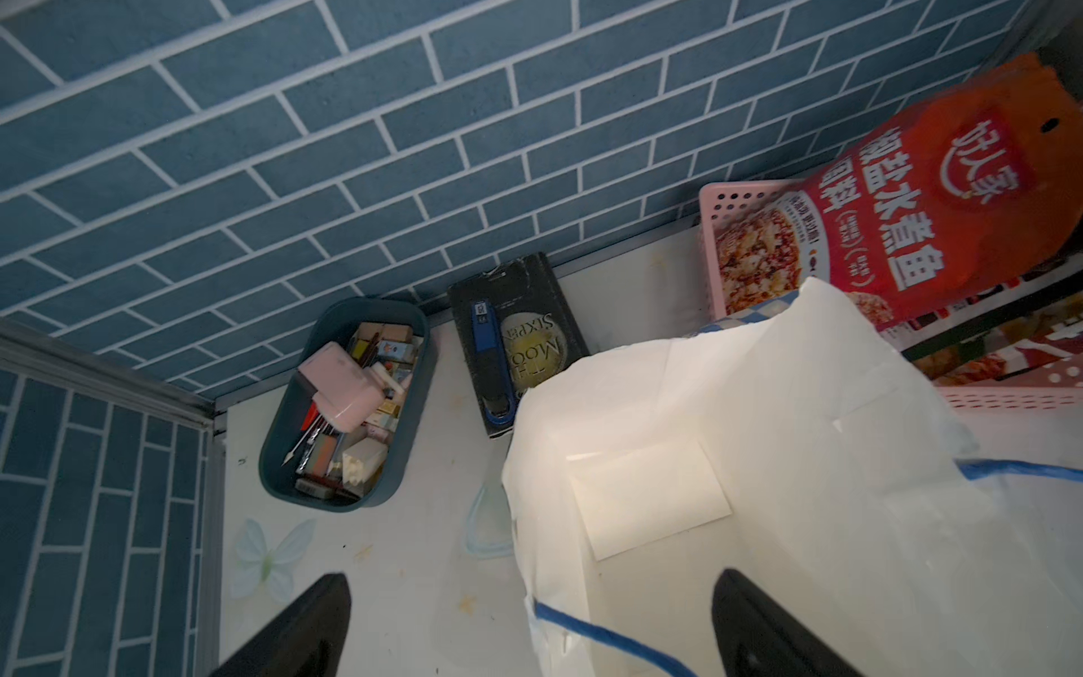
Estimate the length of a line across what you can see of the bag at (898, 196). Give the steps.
True size ≈ 16.8 cm
Endpoints: (870, 134), (947, 305)
Apparent size = √((947 - 870)² + (305 - 134)²) = 188 px
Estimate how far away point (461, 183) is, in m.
0.411
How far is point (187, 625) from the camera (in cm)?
47.5
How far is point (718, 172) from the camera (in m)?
0.518
